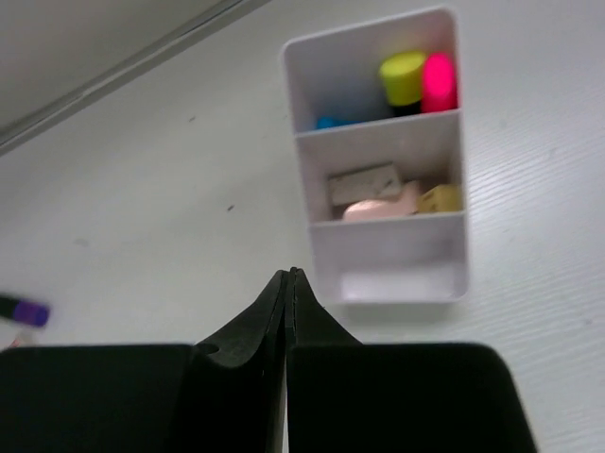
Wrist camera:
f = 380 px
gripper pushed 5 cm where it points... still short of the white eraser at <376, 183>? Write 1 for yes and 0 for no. 1
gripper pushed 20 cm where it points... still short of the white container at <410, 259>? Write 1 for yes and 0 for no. 0
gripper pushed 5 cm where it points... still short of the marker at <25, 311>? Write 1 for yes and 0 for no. 1
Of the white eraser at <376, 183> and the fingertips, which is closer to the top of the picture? The white eraser at <376, 183>.
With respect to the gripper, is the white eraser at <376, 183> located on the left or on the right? Right.
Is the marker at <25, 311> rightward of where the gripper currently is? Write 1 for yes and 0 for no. 0
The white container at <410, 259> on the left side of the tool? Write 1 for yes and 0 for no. 0
